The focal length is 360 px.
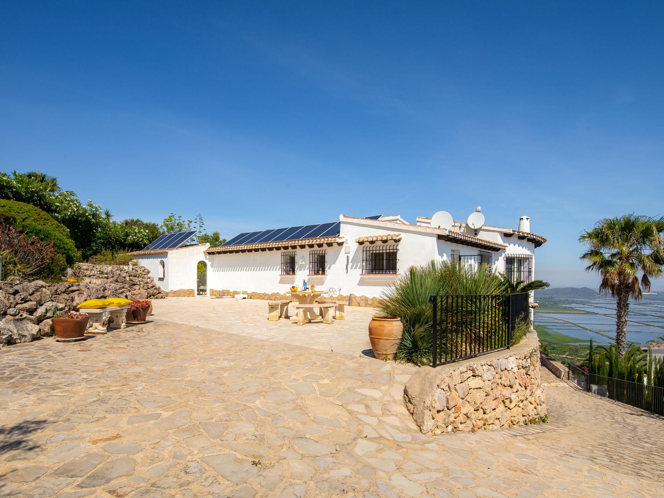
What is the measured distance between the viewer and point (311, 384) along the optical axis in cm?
501

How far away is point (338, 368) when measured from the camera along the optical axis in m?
5.61

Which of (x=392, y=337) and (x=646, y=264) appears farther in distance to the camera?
(x=646, y=264)

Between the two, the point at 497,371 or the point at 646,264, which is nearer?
the point at 497,371

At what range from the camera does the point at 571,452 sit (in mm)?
5078

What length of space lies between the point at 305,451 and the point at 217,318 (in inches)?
341

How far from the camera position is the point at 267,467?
10.2 ft

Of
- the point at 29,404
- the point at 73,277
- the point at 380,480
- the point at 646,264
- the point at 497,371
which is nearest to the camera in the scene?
the point at 380,480

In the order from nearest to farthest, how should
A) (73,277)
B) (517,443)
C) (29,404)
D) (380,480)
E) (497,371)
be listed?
1. (380,480)
2. (29,404)
3. (517,443)
4. (497,371)
5. (73,277)

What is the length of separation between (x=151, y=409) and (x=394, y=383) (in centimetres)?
314

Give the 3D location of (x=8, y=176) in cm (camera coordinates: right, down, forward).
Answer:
(-1623, -362, 1794)

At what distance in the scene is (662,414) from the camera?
38.1ft

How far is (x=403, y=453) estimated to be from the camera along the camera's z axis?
3.79 metres

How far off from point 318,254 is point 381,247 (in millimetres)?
3485

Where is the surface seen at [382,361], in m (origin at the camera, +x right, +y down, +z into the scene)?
(0.83, 1.85, 5.89)

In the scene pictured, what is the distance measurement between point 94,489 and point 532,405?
7.36m

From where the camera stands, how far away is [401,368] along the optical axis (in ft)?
18.3

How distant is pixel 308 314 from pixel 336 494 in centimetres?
802

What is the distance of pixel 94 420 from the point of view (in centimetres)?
365

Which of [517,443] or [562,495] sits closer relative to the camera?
[562,495]

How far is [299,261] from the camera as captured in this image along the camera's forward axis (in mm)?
17625

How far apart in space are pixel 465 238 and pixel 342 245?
5175 mm

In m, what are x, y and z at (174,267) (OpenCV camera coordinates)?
(-9.09, 1.08, 20.67)
